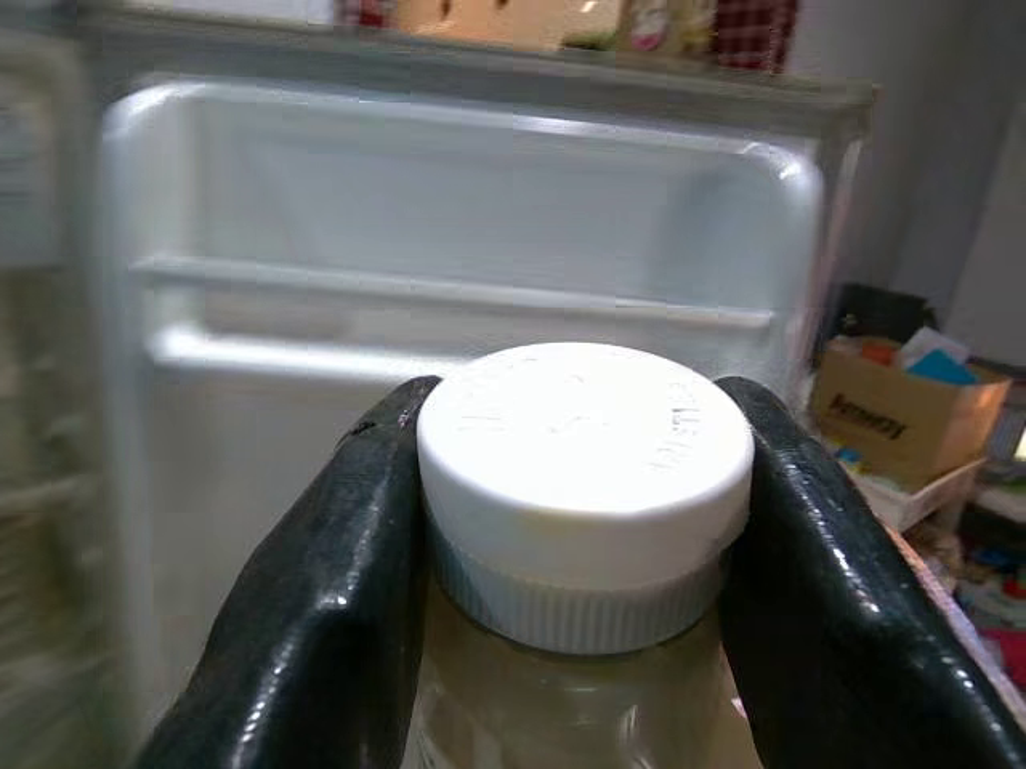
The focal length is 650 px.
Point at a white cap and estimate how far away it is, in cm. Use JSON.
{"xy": [585, 468], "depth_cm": 6.4}
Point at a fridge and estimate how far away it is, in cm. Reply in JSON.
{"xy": [265, 225], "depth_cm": 35.8}
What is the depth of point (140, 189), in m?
0.300
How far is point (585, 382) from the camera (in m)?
0.081
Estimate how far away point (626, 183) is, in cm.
36.5
